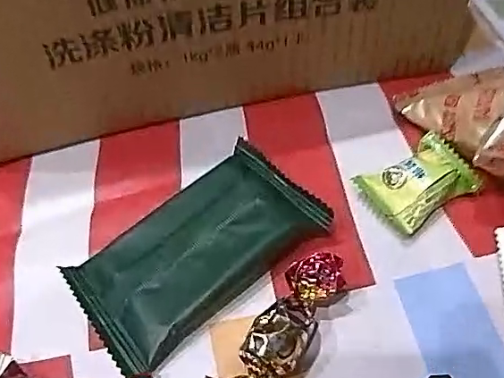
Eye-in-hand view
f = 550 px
How long is the green packet at x=184, y=262 physically? (in centimetres) Round it. Don't use digits.
nine centimetres
How much distance separates the camera from the green packet at x=184, y=262? (in centimetres) Round it. Don't use digits.
nineteen centimetres
